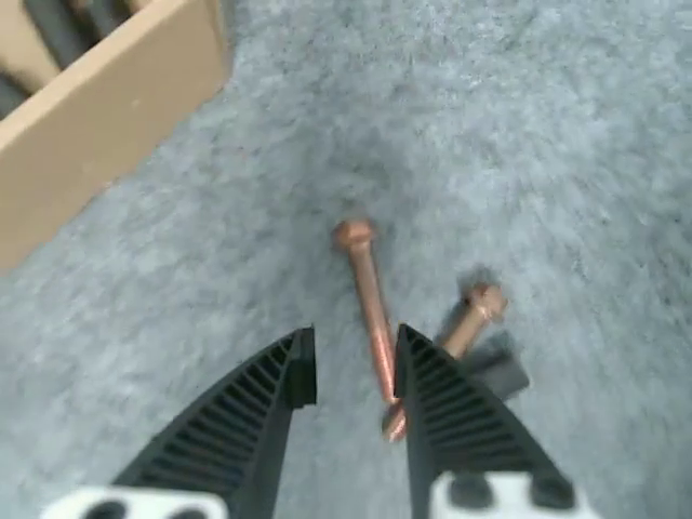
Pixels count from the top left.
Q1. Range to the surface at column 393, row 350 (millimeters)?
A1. 173 millimeters.

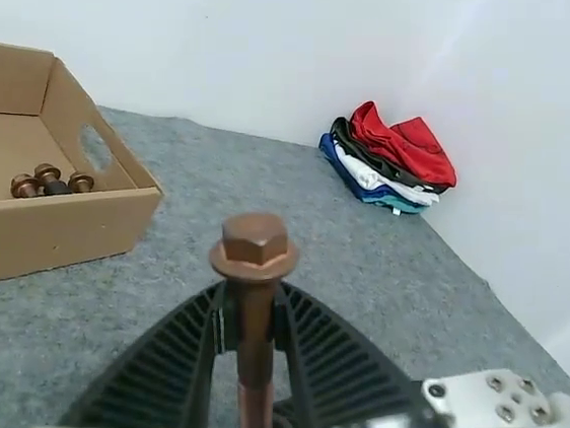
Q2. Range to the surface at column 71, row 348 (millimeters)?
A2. 236 millimeters.

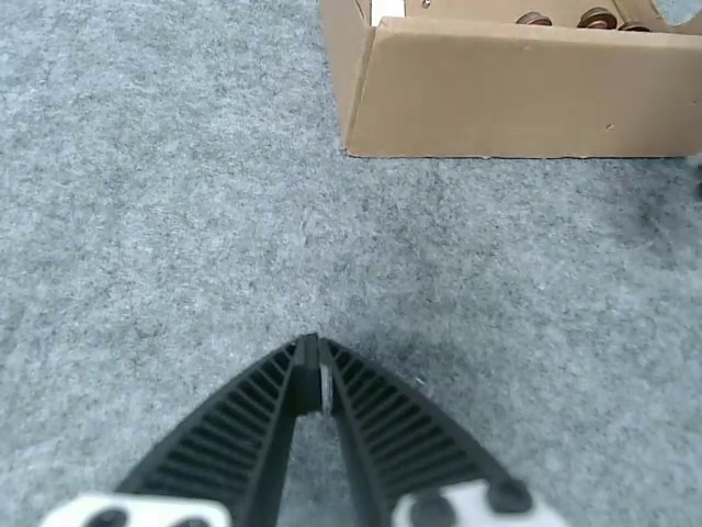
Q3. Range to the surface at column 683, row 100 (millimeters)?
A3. 218 millimeters.

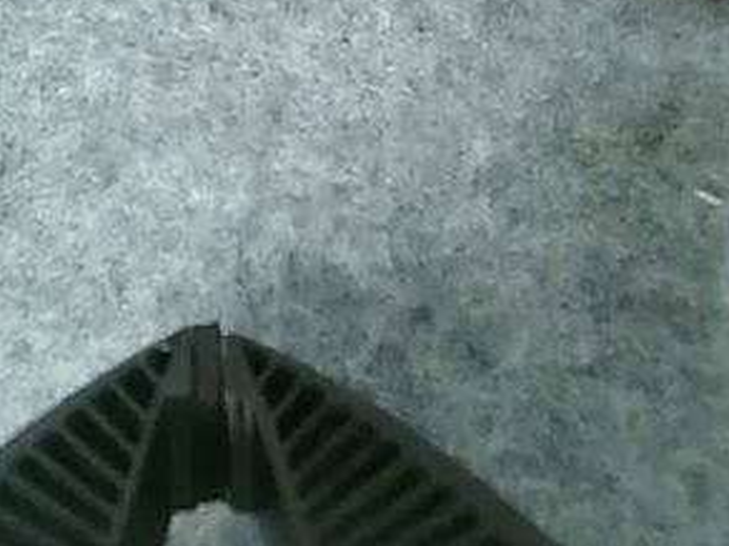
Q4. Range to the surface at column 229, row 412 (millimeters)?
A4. 123 millimeters.

